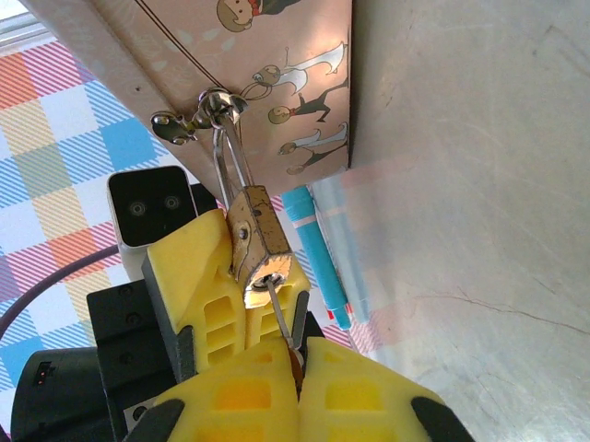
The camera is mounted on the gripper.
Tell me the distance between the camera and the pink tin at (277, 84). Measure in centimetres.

14.3 cm

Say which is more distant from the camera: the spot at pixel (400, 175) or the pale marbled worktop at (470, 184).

the spot at pixel (400, 175)

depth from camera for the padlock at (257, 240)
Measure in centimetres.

10.6 cm

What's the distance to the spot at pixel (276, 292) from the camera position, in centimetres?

12.0 cm

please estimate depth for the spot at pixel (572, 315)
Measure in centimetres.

8.0 cm

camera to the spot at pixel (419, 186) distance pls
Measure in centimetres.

13.9 cm

